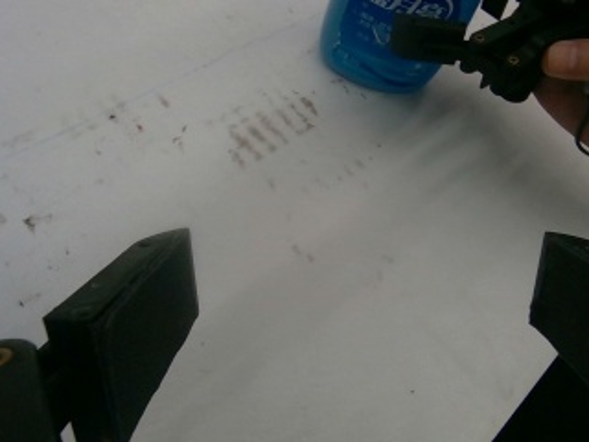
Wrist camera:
<question>Where in the image can you see the bottle?</question>
<answer>(392, 45)</answer>
<question>What distance is point (582, 348) from the camera at?</question>
<answer>About 7.3 centimeters.</answer>
<question>Which of point (424, 129) and point (197, 262) is at the front, depth-wise?</question>
<answer>Point (197, 262).</answer>
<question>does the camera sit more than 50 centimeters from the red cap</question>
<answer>Not visible.</answer>
